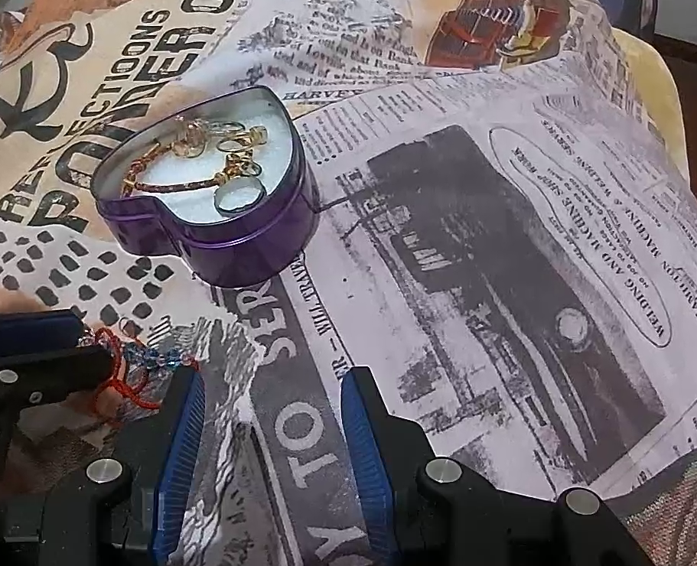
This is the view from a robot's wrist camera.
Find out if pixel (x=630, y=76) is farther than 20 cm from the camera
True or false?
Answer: true
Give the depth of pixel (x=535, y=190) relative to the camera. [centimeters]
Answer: 20.0 cm
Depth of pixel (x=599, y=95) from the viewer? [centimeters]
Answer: 28.6 cm
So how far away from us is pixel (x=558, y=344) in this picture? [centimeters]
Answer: 15.7 cm
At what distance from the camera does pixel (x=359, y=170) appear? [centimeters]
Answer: 21.9 cm
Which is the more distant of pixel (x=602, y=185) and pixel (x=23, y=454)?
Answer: pixel (x=602, y=185)
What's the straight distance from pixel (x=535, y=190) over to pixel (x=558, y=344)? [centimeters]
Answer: 7.7 cm
